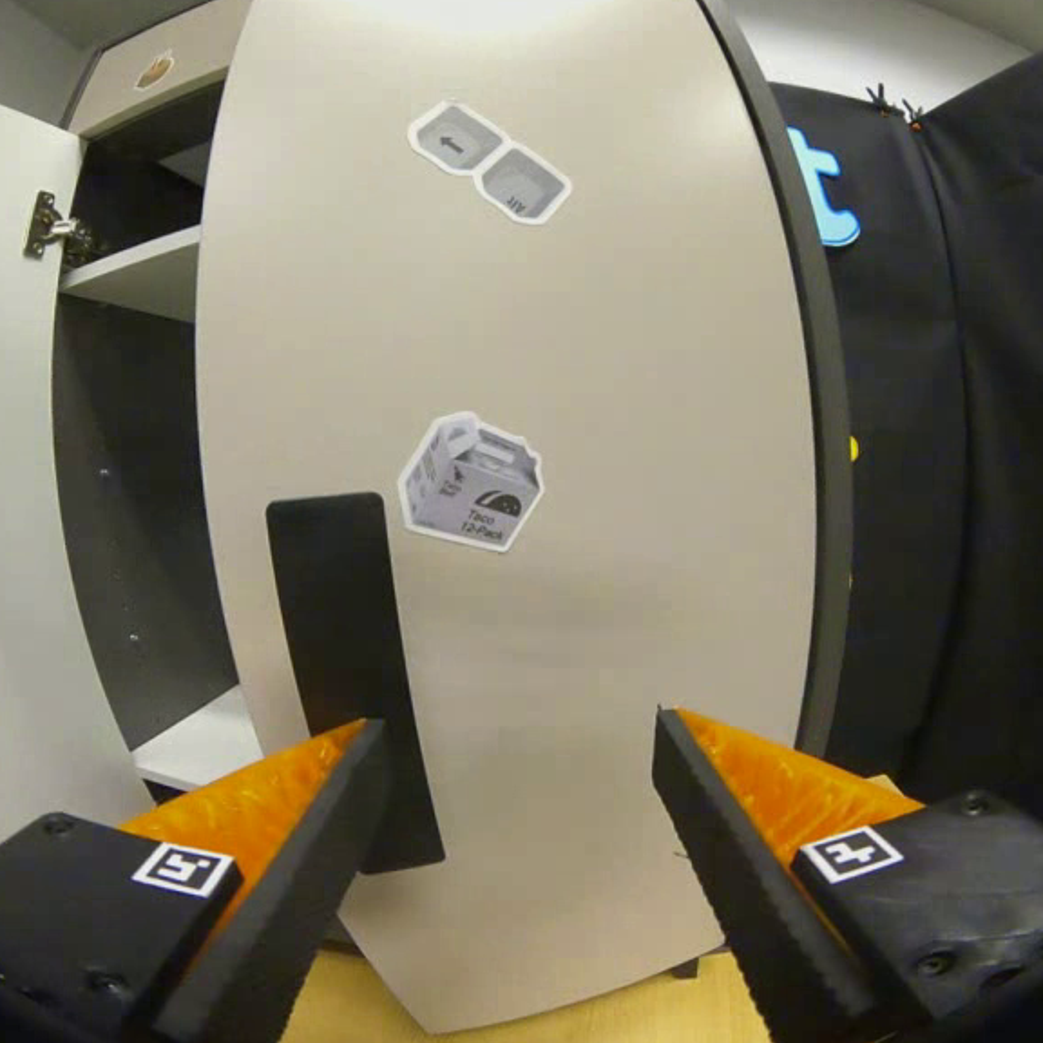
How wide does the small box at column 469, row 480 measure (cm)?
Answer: The width of the small box at column 469, row 480 is 5.5 cm.
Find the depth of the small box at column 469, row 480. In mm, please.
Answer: The small box at column 469, row 480 sits 238 mm from the camera.
